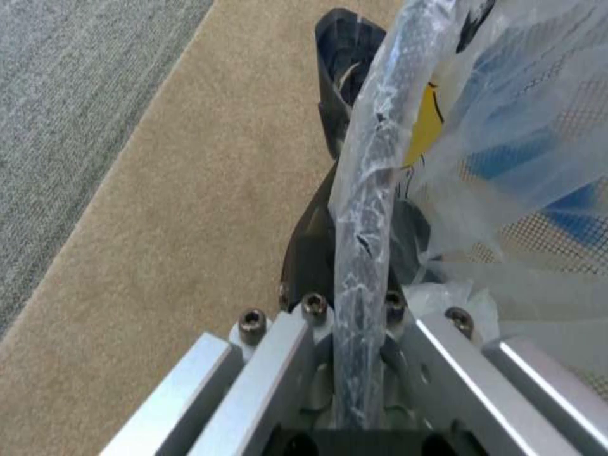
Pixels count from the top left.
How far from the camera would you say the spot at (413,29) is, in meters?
~0.098 m

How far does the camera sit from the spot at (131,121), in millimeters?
~447 mm

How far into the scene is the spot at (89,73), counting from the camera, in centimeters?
~45.5 cm

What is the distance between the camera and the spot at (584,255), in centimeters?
~19.6 cm

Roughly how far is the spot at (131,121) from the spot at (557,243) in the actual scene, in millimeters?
~504 mm

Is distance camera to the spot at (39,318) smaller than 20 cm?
No

